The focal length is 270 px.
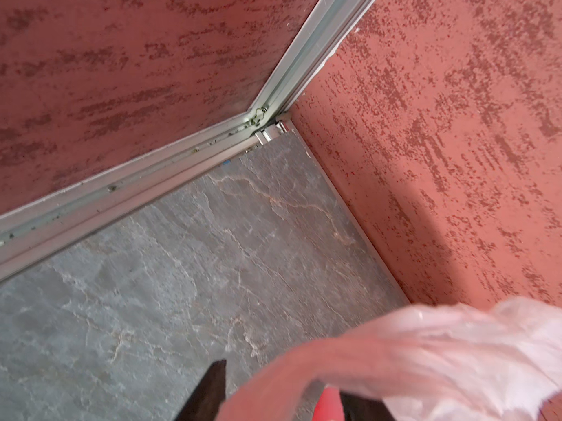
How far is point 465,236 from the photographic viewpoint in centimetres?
31.0

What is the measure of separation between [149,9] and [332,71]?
0.223m

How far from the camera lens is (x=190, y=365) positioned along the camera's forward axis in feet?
0.727

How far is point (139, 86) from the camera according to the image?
0.677 feet

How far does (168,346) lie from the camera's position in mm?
219

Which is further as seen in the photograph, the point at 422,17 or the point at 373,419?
the point at 422,17

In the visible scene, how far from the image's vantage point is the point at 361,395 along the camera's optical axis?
0.243 feet

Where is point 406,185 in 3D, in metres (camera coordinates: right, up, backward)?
(0.150, 0.028, -0.329)

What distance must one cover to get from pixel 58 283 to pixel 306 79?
314 mm

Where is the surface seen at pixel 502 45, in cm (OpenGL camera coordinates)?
(17.9, 12.4, -22.3)

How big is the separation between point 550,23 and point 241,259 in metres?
0.300

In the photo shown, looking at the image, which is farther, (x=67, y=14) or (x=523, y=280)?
(x=523, y=280)

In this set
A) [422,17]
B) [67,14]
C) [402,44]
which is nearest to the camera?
[67,14]

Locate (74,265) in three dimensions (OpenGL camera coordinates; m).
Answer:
(-0.153, -0.038, -0.205)

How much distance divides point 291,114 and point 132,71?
0.771 feet

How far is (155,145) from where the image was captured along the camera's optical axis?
30.7 centimetres

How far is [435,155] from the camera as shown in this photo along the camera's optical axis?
0.961 ft

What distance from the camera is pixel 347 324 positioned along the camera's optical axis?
31.4 centimetres

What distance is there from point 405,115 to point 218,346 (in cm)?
28.4

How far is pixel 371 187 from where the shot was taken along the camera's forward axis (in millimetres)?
363

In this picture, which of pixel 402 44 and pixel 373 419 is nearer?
pixel 373 419

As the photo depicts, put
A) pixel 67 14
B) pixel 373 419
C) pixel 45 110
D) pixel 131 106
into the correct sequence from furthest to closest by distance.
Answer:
pixel 131 106
pixel 45 110
pixel 67 14
pixel 373 419

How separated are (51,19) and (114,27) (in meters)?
0.030
